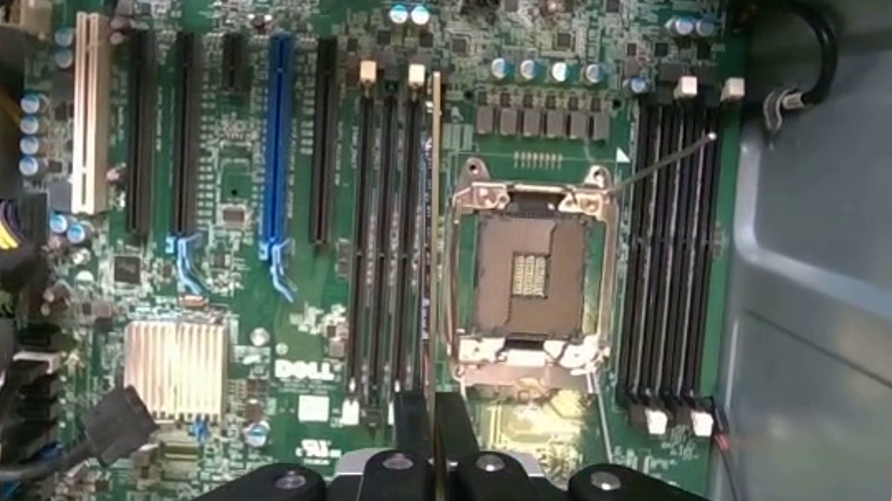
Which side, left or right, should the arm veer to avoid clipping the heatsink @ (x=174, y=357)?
right
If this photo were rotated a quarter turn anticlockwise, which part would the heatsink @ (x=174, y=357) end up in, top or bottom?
bottom
